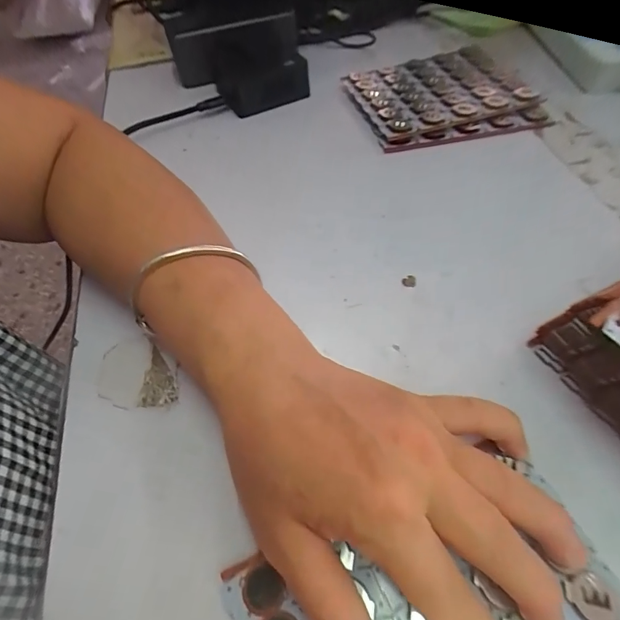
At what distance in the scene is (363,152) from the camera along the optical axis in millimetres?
349

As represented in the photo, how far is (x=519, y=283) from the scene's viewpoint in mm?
383

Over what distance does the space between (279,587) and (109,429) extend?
0.381 feet

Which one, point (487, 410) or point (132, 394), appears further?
point (132, 394)

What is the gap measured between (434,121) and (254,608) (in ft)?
1.134

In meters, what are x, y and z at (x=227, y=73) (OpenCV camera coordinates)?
(-0.080, -0.230, 0.367)

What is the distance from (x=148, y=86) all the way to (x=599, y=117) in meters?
0.518

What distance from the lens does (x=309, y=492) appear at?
131 millimetres

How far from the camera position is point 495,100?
1.065 ft

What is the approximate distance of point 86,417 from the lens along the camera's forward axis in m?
0.206

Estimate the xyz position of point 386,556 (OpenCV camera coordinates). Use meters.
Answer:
(0.025, 0.082, 0.125)

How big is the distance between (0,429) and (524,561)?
0.223m

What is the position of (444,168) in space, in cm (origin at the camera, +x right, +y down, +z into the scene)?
(11.9, -12.5, 33.3)

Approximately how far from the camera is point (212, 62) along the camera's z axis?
15.10 inches

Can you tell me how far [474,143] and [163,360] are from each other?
29.4cm

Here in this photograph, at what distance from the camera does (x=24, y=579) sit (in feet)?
0.547

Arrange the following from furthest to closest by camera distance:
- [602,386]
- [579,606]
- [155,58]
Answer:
[155,58] → [602,386] → [579,606]

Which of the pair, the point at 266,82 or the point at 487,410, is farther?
the point at 266,82

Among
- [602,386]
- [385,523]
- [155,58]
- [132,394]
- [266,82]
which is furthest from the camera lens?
[155,58]

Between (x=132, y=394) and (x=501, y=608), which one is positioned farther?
(x=132, y=394)

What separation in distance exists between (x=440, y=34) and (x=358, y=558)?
50.1 cm

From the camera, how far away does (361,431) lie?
0.456ft

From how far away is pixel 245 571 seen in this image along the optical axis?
16.2 cm
